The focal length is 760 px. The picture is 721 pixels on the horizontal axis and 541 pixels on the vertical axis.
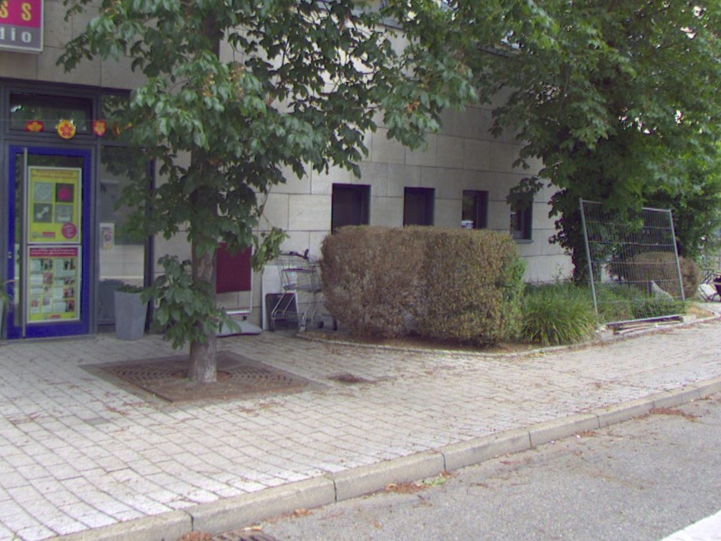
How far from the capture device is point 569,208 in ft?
41.3

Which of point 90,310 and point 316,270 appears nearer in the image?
point 90,310

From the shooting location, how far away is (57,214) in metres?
8.64

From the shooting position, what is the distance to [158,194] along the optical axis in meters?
6.81

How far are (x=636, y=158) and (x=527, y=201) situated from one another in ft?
12.7

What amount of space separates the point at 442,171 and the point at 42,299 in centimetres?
684

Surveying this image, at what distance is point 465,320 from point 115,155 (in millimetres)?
4660

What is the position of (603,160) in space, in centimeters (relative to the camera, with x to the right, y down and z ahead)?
(356, -159, 1175)

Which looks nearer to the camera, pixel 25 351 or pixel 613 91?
pixel 25 351

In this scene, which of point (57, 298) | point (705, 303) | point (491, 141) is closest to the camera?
point (57, 298)

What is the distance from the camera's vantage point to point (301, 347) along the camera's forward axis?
894cm

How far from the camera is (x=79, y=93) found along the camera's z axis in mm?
8638

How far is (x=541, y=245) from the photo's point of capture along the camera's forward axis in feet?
50.2

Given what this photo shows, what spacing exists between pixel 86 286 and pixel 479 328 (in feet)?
15.7

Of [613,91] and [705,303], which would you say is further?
[705,303]

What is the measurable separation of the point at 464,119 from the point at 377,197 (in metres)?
2.51

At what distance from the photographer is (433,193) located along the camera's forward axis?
41.9 feet

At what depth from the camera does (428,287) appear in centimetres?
959

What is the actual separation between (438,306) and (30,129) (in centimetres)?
524

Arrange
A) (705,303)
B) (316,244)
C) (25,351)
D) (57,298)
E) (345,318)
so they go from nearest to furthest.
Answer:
1. (25,351)
2. (57,298)
3. (345,318)
4. (316,244)
5. (705,303)

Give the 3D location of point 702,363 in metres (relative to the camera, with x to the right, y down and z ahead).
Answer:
(4.03, 1.04, 9.75)

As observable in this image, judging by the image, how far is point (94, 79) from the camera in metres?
8.57

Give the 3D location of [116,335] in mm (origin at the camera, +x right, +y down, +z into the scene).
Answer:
(-2894, 747, 8822)
